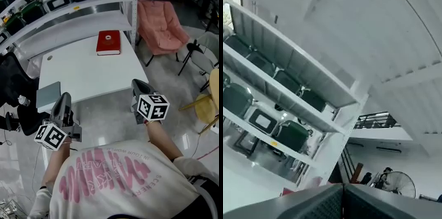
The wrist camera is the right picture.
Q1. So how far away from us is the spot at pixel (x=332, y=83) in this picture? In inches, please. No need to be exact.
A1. 62 in

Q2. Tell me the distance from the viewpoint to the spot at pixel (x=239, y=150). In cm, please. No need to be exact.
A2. 297 cm

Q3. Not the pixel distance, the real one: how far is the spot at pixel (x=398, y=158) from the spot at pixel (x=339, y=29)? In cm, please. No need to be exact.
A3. 531 cm

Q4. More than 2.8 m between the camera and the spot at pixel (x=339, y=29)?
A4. No

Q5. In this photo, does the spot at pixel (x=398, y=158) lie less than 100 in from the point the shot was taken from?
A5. No

